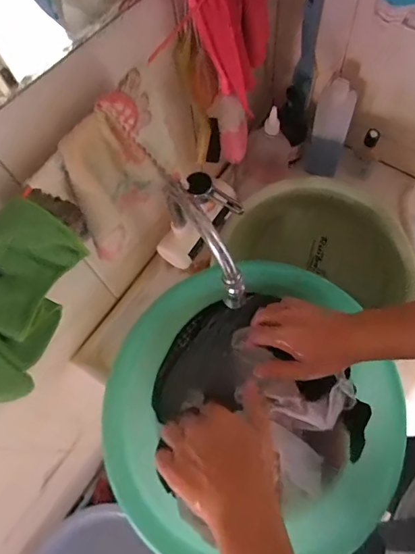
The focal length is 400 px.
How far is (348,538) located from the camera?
1.469 ft

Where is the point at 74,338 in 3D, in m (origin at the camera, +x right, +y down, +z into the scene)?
(-0.217, 0.096, 0.731)

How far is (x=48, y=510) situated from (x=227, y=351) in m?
0.54

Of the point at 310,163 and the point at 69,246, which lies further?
the point at 310,163

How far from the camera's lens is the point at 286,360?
47.6 cm

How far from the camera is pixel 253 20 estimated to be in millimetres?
453

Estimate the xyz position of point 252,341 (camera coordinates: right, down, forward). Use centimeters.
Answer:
(6.1, 7.6, 51.1)

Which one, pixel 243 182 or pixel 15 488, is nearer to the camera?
pixel 243 182

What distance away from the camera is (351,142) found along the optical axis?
72.4 centimetres

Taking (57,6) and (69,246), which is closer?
(69,246)

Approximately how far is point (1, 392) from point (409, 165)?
0.71 m

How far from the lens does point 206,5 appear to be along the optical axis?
1.289 ft

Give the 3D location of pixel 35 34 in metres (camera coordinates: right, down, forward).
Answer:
(-0.650, -0.944, 1.538)

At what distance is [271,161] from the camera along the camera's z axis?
70.3 centimetres

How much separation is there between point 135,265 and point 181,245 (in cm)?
9.3

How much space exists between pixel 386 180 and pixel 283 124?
0.795 ft

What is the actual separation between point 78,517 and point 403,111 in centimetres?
103.5

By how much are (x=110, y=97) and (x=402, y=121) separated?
1.657 feet

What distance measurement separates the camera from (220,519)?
380mm

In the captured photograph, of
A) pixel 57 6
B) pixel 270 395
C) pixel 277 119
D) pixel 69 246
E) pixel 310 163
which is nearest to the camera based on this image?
pixel 69 246

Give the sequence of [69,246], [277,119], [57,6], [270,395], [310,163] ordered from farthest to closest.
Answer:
1. [57,6]
2. [310,163]
3. [277,119]
4. [270,395]
5. [69,246]

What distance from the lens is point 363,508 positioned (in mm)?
461

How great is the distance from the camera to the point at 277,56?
65.8cm
